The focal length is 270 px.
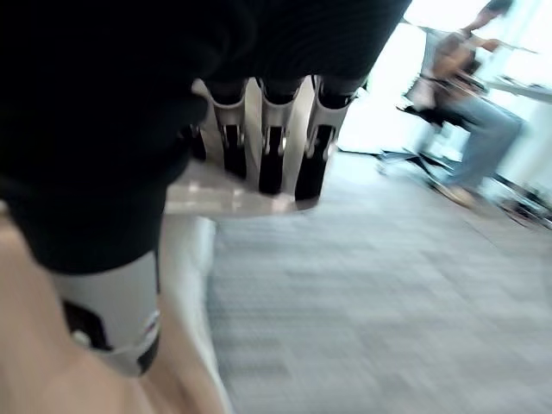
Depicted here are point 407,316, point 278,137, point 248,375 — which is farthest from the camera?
point 407,316

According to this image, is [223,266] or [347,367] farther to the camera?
[223,266]

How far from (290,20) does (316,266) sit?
1.046m

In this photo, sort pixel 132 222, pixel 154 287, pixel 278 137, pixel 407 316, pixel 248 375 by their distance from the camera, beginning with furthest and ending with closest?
pixel 407 316, pixel 248 375, pixel 278 137, pixel 154 287, pixel 132 222

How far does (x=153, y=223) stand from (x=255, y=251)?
1014 millimetres

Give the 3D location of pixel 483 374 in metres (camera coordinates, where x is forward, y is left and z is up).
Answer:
(0.824, -0.653, -0.466)

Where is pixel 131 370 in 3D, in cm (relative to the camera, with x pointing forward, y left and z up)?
(9.8, 5.0, -5.3)

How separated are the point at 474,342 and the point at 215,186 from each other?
1.138 metres

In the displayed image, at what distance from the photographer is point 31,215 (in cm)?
6.1

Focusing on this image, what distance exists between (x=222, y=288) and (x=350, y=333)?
17.04 inches

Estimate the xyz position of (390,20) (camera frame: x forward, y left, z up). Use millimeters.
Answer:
(70, -31, 52)

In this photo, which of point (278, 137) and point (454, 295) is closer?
point (278, 137)

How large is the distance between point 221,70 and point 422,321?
109.9 centimetres

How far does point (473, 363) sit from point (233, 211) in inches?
41.60

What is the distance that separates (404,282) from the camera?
1.090 m

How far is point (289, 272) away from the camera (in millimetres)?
1013

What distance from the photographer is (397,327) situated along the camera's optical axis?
35.56 inches

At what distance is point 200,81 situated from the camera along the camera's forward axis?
0.443 ft

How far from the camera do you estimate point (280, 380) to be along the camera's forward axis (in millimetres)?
699

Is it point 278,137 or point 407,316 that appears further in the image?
point 407,316

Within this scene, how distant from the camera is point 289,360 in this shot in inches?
29.38

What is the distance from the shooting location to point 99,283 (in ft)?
0.236

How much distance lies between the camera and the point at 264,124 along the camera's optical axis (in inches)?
5.28
